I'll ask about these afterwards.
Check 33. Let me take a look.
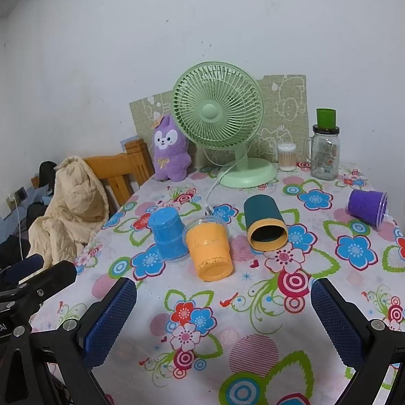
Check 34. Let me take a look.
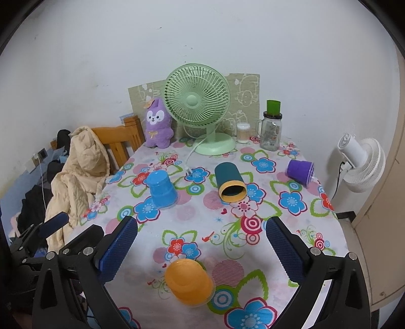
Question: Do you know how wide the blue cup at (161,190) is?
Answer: About 59mm.

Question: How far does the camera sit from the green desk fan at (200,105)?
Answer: About 427mm.

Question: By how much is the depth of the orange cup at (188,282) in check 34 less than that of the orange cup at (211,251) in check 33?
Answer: 131mm.

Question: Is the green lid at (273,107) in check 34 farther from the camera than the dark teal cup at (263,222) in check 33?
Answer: Yes.

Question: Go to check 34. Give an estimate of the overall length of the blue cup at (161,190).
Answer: About 93mm.

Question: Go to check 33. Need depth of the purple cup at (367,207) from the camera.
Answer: About 324mm.

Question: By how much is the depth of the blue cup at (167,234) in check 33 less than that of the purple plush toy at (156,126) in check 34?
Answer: 279mm.

